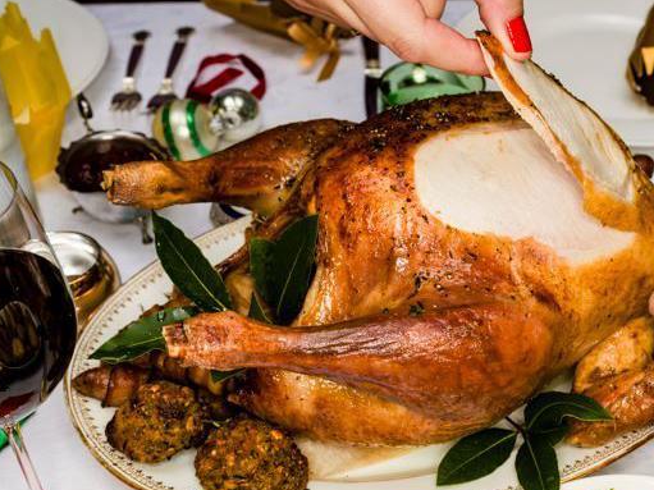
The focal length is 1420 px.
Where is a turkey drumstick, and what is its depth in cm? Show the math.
Location: (229, 172)
Opposite edges: (109, 197), (350, 126)
Apparent span = √((350 − 109)² + (197 − 126)²) = 251 px
Real span ≈ 16.8 cm
Distance = focal length × real span ÷ apparent span = 1420 × 16.8 ÷ 251 = 95.0 cm
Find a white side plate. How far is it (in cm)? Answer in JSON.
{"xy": [606, 47], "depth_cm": 130.0}
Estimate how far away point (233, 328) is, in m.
0.799
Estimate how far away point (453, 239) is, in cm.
86.9
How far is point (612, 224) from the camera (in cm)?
89.5
